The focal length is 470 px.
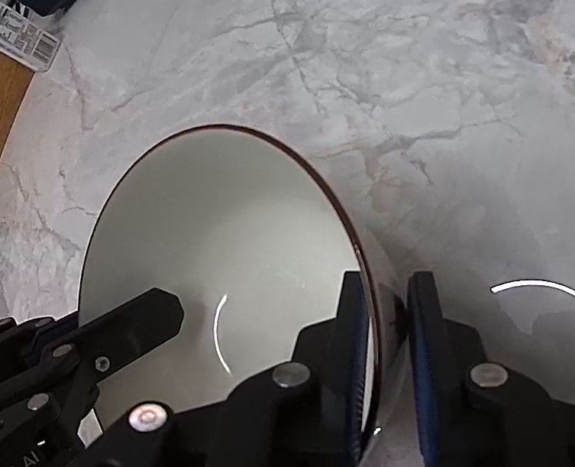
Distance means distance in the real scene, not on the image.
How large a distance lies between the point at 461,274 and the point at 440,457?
0.105 m

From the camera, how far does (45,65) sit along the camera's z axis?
45.7 centimetres

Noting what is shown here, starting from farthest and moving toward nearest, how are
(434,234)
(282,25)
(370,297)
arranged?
(282,25) → (434,234) → (370,297)

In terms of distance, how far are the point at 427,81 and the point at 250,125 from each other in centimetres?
9.6

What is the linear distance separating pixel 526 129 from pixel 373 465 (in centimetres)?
14.2

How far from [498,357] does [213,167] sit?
4.53 inches

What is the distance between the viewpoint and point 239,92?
0.829 feet

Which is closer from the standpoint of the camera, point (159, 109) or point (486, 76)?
point (486, 76)

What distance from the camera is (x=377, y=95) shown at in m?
0.200

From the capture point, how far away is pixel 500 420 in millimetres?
67

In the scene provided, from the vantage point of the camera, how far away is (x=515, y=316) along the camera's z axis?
14.6cm

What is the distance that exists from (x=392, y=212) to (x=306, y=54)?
0.102 metres

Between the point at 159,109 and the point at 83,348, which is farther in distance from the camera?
the point at 159,109

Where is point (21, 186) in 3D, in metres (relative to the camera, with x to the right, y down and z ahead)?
(-0.269, -0.036, 0.414)

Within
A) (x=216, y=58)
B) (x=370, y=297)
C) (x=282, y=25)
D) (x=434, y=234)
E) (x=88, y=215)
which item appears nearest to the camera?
(x=370, y=297)

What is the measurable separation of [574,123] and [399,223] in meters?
0.078

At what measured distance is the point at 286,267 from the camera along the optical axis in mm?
175

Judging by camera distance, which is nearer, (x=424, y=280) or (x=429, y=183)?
(x=424, y=280)

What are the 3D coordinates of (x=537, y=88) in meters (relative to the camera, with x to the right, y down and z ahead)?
(0.096, -0.056, 0.157)

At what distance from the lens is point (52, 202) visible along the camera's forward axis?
1.178 ft

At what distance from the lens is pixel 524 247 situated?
0.490ft

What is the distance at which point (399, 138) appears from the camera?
0.188 metres

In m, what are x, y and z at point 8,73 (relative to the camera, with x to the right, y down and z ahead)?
(-0.347, -0.171, 0.469)
